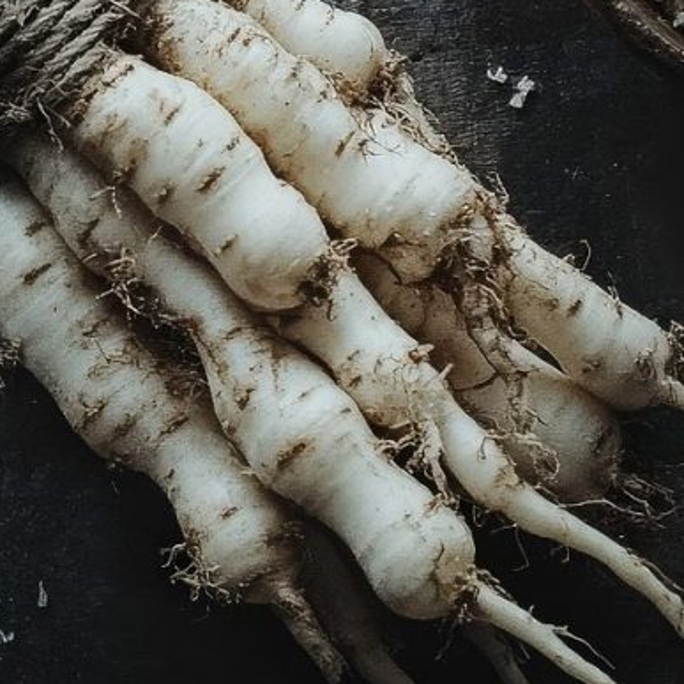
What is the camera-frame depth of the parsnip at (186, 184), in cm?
57.3
